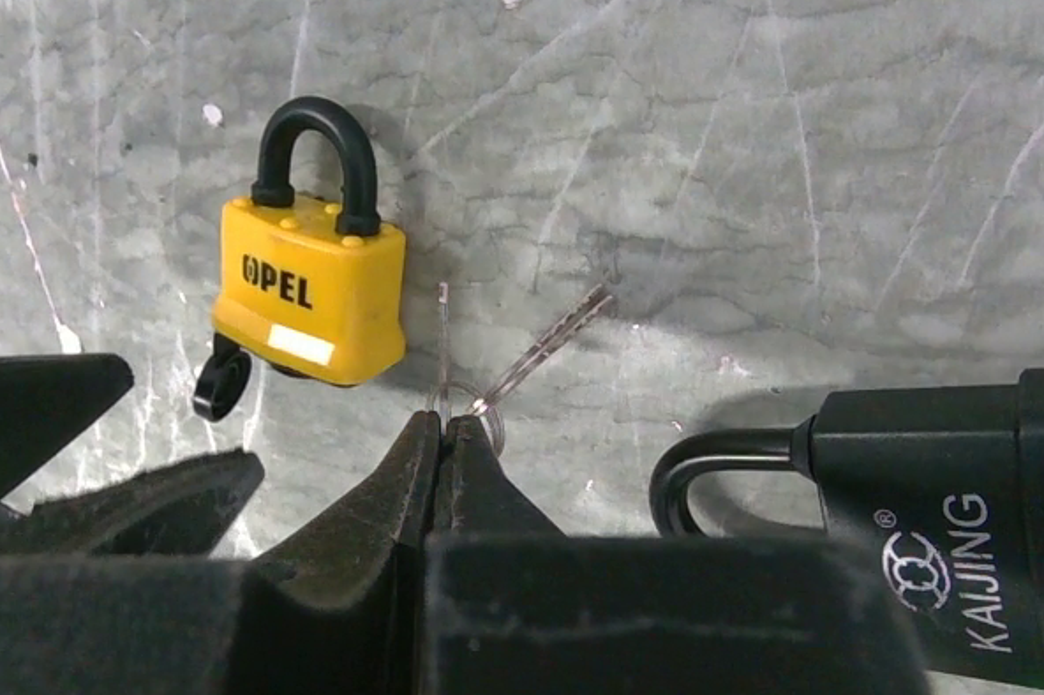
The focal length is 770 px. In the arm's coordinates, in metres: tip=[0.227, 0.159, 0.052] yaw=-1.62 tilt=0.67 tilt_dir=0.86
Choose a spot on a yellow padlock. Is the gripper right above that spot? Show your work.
Yellow padlock: pixel (313, 249)
Spot straight below the gripper: (553, 340)
Offset right in the picture ≈ -0.048 m
Offset up in the picture ≈ 0.023 m
Picture right, in the arm's axes = (cos(yaw), sin(yaw)) = (cos(-1.62), sin(-1.62)) = (-0.049, -0.999)
Picture up, in the arm's axes = (-sin(yaw), cos(yaw)) = (0.999, -0.049)
Move = offset right · picture right + offset up · picture up = -0.048 · (-0.049, -0.999) + 0.023 · (0.999, -0.049) = (0.025, 0.047) m
Target = tip + move = (0.227, 0.159) + (0.025, 0.047) = (0.252, 0.206) m
Length of the move = √(0.025² + 0.047²) = 0.053 m
Lined up (within 0.02 m)? 0.053 ≥ 0.02, so no
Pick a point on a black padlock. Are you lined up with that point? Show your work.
Black padlock: pixel (991, 485)
Spot straight below the gripper: (553, 340)
Offset right in the picture ≈ 0.089 m
Offset up in the picture ≈ 0.009 m, after correcting for the viewing angle (in raw pixels, the point is below the landing spot)
Picture right, in the arm's axes = (cos(yaw), sin(yaw)) = (cos(-1.62), sin(-1.62)) = (-0.049, -0.999)
Picture up, in the arm's axes = (-sin(yaw), cos(yaw)) = (0.999, -0.049)
Move = offset right · picture right + offset up · picture up = 0.089 · (-0.049, -0.999) + 0.009 · (0.999, -0.049) = (0.005, -0.089) m
Target = tip + move = (0.227, 0.159) + (0.005, -0.089) = (0.232, 0.070) m
Length of the move = √(0.005² + (-0.089)²) = 0.089 m
Lined up (within 0.02 m)? 0.089 ≥ 0.02, so no
